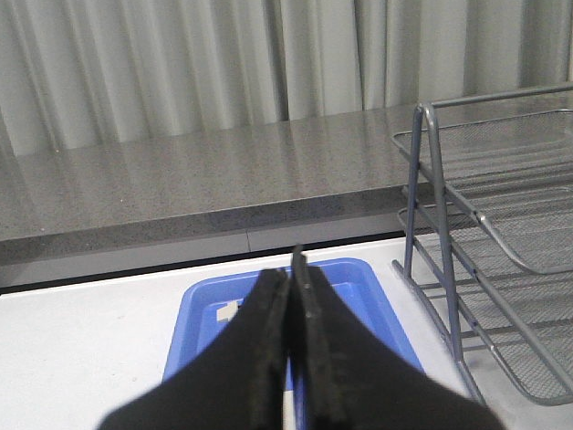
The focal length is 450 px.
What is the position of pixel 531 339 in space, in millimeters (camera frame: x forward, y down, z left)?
(336, 91, -180)

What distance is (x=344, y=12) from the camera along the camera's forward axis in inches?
43.50

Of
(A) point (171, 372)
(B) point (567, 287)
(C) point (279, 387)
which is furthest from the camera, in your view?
(B) point (567, 287)

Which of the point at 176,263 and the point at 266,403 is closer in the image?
the point at 266,403

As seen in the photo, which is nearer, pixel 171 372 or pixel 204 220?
pixel 171 372

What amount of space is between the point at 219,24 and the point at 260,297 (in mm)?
1148

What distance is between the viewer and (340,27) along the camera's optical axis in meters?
1.119

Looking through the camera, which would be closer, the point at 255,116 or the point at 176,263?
the point at 176,263

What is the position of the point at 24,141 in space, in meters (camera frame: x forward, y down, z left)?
(1.227, -0.202, 0.715)

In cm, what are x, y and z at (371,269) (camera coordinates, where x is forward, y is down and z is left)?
(61.8, 7.5, -11.7)

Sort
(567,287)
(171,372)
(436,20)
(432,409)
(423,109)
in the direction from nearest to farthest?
(432,409), (423,109), (171,372), (567,287), (436,20)

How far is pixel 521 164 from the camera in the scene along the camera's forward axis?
602mm

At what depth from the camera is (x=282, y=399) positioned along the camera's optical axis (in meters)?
0.089

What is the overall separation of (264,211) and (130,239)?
0.221 meters

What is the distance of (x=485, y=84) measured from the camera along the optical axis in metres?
1.222

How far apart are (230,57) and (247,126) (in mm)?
189

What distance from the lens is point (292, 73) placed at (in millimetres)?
1181

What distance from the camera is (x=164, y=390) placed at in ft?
0.218

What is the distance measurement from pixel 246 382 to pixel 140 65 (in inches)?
49.58

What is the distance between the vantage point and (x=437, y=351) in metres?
0.508

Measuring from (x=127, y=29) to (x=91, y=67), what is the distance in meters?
0.139

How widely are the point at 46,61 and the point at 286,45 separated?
0.616 m

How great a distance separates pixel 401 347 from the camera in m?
0.476
